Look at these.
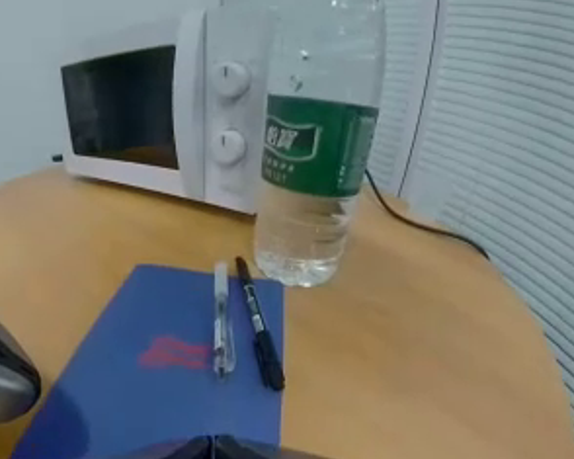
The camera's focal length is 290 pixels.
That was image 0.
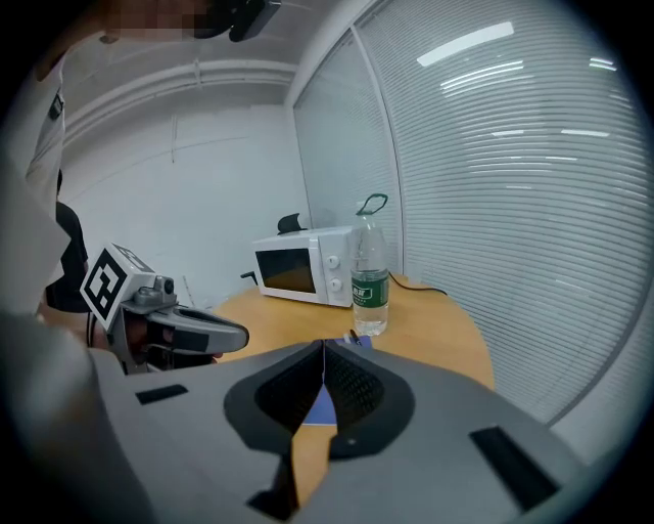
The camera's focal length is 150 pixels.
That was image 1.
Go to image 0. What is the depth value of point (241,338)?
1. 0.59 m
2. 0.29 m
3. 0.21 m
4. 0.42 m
3
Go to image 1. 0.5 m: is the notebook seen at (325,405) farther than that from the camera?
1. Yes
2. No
2
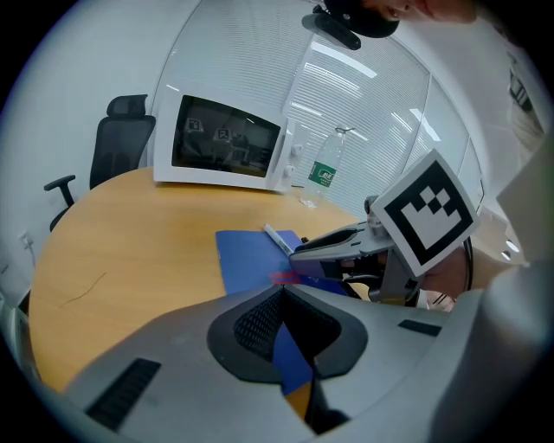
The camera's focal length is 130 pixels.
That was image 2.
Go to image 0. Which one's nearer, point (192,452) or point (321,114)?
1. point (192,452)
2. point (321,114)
1
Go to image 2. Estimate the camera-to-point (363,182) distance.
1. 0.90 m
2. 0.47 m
1
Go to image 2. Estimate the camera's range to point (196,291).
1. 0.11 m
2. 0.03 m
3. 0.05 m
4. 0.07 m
1
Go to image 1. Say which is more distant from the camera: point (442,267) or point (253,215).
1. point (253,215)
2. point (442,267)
1
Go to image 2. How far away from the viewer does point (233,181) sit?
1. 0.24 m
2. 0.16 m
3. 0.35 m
3
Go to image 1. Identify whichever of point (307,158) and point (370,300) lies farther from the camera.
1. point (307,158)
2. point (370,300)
1
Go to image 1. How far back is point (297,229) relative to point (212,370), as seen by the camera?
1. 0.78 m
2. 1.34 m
2
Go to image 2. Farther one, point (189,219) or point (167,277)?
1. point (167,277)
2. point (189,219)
2
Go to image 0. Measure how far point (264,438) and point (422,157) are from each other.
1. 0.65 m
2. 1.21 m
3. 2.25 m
1
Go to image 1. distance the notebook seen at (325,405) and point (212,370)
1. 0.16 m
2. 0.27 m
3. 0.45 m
2
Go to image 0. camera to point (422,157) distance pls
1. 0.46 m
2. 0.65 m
2
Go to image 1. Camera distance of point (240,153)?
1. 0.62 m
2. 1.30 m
2
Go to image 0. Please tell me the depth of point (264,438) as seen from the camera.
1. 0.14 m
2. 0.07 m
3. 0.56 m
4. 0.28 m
1
